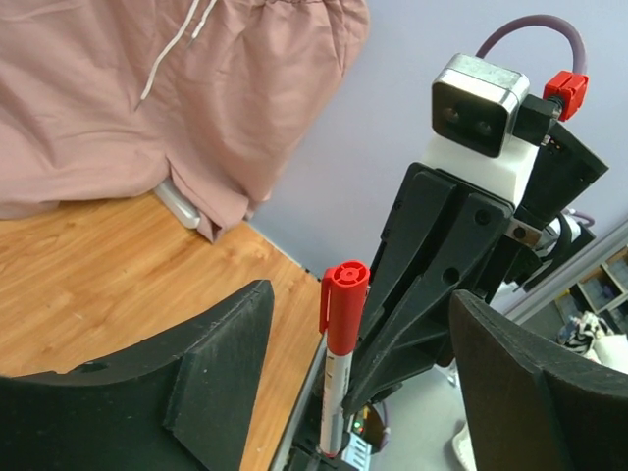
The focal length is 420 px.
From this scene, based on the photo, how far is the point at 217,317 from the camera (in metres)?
0.107

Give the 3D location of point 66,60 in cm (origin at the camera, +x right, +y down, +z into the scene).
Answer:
(-29.4, -21.0, 54.0)

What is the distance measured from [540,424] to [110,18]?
62.9cm

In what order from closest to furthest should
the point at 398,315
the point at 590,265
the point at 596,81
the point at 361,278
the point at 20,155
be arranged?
the point at 361,278
the point at 398,315
the point at 20,155
the point at 596,81
the point at 590,265

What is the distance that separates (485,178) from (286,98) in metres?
0.474

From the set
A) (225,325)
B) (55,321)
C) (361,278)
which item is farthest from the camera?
(55,321)

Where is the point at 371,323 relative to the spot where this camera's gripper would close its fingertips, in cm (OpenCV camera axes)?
(1.1, 2.1, 4.8)

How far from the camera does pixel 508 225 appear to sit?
207 millimetres

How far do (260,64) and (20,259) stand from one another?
1.235 feet

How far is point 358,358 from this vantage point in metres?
0.190

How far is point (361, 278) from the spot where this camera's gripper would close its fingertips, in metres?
0.015

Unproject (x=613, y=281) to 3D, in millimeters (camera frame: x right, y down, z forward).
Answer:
(3306, 503, 4308)

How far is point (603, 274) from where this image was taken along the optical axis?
4.503m

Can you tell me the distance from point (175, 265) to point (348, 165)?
1.161 feet

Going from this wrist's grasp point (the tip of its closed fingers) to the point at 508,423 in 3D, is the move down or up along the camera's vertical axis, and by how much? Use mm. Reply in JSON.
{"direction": "down", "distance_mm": 18}

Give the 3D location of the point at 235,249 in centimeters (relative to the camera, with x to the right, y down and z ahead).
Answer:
(-12.9, 2.4, 73.1)

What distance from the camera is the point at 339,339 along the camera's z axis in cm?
15.0

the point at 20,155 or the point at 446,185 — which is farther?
the point at 20,155

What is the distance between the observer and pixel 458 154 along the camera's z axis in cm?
22.3

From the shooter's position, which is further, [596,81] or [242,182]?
[242,182]

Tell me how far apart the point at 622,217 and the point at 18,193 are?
0.868m

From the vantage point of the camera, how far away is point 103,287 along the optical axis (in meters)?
0.529

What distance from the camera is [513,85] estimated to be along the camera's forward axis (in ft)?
0.613

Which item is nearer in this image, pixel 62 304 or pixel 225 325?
pixel 225 325

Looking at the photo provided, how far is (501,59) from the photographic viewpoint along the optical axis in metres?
0.629

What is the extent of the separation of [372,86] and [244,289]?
65.6cm

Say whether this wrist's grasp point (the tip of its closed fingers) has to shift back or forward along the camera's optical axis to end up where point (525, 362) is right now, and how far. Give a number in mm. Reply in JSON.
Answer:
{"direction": "back", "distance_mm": 72}
